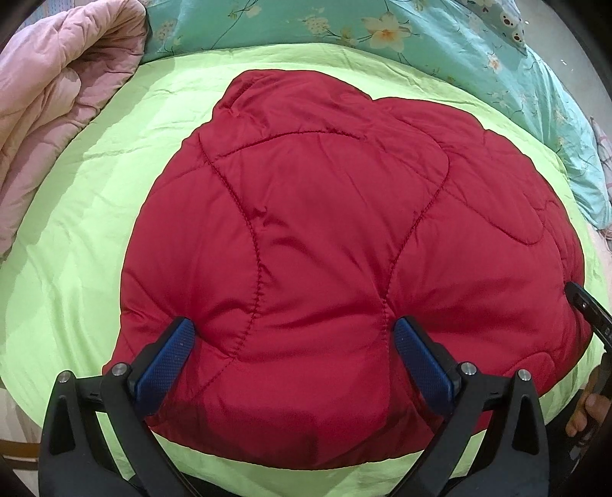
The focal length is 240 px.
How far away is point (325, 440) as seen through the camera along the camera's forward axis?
82 millimetres

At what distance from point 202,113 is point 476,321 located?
1.298 ft

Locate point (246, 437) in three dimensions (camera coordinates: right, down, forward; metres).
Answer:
(-0.022, 0.086, 0.083)

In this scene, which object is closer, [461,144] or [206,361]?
[206,361]

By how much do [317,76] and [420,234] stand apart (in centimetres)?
16.9

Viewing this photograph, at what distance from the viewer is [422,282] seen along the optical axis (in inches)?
4.23

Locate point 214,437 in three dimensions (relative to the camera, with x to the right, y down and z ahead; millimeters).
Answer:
(-38, 89, 82)

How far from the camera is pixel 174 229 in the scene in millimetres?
116

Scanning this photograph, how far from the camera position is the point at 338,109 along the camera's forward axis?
156 mm

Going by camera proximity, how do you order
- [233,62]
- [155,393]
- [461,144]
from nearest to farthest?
[155,393] → [461,144] → [233,62]

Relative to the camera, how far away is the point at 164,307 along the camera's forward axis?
0.346ft

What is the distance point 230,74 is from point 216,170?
0.371 metres

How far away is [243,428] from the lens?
8.4cm

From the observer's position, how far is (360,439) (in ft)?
0.268

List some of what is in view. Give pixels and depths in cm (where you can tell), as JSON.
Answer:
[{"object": "lime-green sheet", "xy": [77, 237]}, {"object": "red quilted jacket", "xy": [337, 237], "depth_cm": 11.2}, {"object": "pink quilt", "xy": [50, 115]}]

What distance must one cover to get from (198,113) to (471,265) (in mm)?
377

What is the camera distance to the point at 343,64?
1.259ft

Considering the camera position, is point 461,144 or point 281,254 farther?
point 461,144
